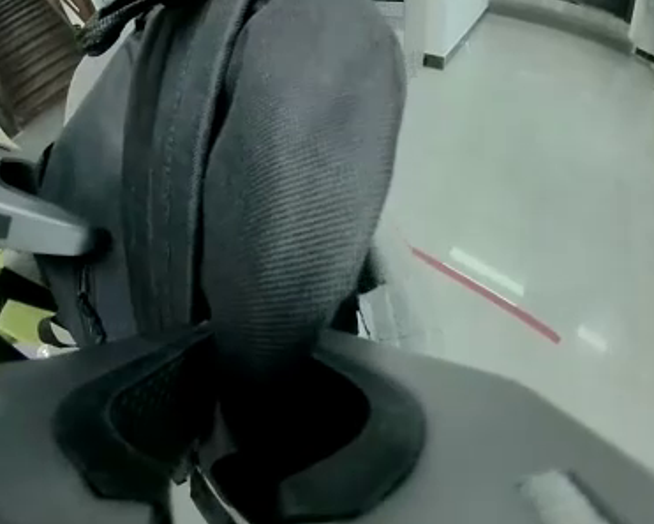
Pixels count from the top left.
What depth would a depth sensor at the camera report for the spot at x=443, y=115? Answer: It's roughly 96.9 cm from the lens.
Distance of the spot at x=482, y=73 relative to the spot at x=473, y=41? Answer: approx 46.5 cm
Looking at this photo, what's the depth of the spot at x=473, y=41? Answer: 127.0 cm.
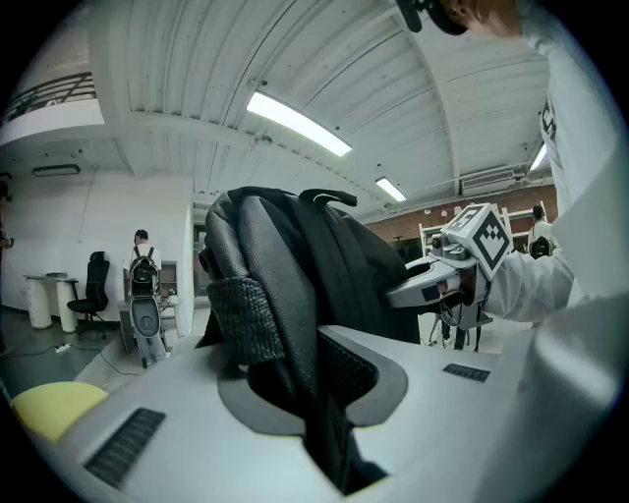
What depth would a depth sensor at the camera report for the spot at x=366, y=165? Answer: It's roughly 157.7 cm from the lens.
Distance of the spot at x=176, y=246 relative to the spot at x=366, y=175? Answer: approx 247.9 cm
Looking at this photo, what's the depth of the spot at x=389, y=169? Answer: 162.8 cm.
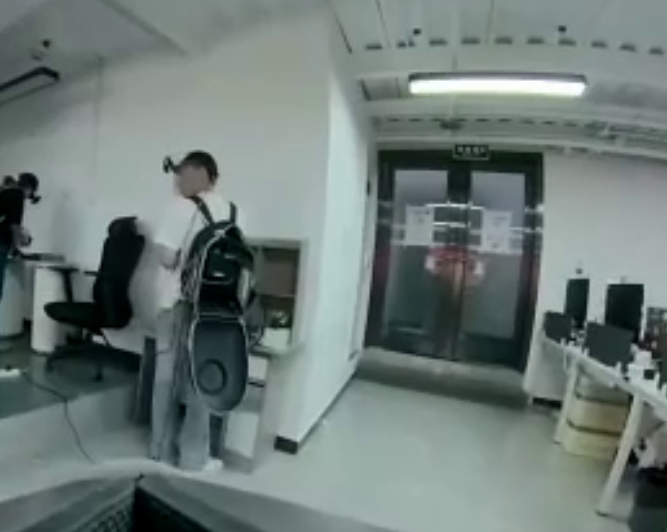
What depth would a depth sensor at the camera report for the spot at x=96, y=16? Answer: It's roughly 146.7 cm from the lens.
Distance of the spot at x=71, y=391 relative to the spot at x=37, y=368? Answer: approx 34.3 cm
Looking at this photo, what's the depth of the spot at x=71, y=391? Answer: 131.3 cm.
